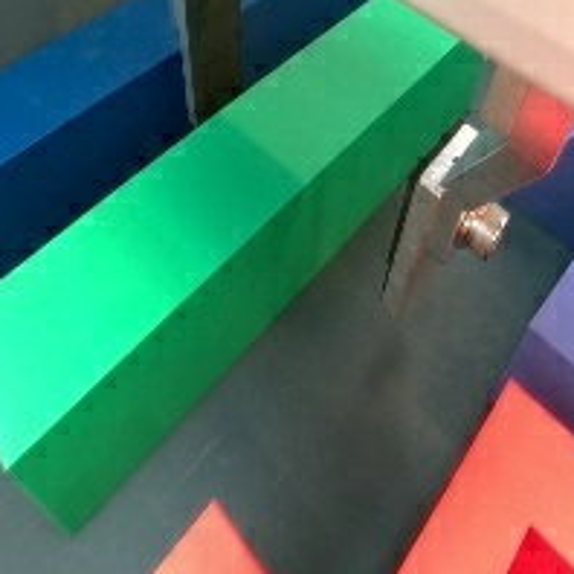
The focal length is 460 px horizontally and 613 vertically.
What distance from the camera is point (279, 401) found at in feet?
0.447

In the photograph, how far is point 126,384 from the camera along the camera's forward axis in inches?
4.15

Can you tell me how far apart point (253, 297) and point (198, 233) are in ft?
0.078

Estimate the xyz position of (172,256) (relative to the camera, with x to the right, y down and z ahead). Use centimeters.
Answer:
(-2.9, -0.6, 11.4)

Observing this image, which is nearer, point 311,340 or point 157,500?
point 157,500

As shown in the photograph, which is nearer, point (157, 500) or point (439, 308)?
point (157, 500)

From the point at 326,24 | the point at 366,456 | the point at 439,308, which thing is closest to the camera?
the point at 366,456

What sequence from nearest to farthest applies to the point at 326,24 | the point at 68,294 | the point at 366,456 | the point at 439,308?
the point at 68,294, the point at 366,456, the point at 439,308, the point at 326,24

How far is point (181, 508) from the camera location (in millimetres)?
121

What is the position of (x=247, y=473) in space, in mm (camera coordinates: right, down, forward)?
(-11, 39, 126)

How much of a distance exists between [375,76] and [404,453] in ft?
0.299

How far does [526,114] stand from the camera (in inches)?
3.56

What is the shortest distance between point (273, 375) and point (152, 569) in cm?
5.2

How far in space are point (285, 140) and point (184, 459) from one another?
76mm

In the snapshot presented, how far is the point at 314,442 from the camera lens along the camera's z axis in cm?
13.1

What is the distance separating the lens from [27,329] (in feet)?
0.339

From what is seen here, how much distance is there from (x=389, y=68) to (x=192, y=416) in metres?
0.108

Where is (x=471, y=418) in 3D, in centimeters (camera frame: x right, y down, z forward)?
(5.4, 2.9, 13.5)

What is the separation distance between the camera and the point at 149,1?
0.174 meters

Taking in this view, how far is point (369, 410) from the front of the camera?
13.6 cm

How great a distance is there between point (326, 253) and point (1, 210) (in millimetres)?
105

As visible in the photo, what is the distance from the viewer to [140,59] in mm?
155
